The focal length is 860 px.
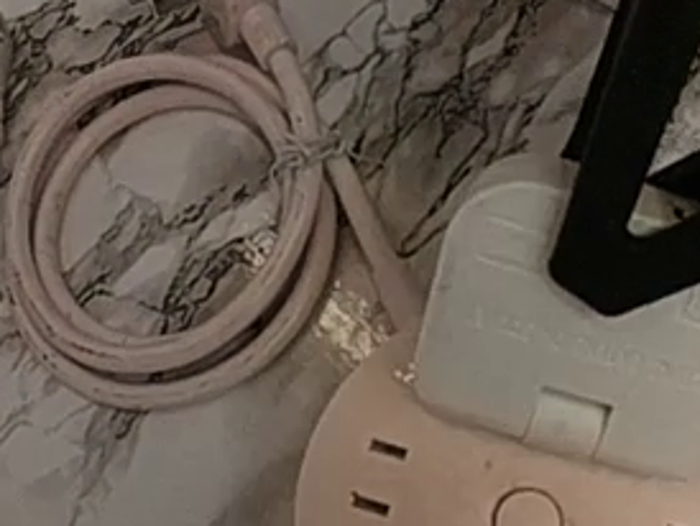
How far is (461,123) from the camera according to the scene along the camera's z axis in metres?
0.23

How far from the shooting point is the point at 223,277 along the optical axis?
0.756 ft

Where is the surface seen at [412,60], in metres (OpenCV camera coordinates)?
(0.017, -0.058, 0.242)

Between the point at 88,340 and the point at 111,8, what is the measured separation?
4.29 inches

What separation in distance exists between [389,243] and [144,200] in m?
0.07

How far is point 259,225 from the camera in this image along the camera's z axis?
0.765 ft

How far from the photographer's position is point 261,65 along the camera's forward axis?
0.741ft

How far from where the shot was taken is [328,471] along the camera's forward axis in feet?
0.60

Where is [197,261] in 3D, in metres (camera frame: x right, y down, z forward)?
(-0.041, 0.000, 0.233)

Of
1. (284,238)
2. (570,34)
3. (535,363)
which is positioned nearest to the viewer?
(535,363)

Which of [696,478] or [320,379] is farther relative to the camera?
[320,379]

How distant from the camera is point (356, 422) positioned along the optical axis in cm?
18.5

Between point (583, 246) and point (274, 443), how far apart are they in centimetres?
10.8

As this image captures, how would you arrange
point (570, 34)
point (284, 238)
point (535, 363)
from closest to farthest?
point (535, 363)
point (284, 238)
point (570, 34)

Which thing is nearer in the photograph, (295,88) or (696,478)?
(696,478)

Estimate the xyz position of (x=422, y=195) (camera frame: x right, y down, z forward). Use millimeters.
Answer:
(19, -18, 229)

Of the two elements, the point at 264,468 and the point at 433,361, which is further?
the point at 264,468

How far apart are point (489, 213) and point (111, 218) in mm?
132

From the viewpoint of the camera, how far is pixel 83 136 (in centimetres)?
24.3

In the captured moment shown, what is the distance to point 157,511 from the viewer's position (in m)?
0.21

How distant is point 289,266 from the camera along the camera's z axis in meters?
0.21
